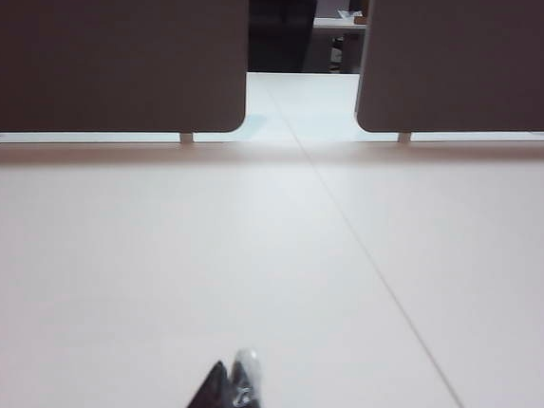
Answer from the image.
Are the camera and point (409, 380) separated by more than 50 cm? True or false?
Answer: False
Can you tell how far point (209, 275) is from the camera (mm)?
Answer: 414 mm
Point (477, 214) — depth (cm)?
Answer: 56.1 cm
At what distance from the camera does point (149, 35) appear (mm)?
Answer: 666 mm
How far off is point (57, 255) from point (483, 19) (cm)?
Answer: 73.0 cm
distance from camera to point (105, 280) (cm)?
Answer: 40.0 cm
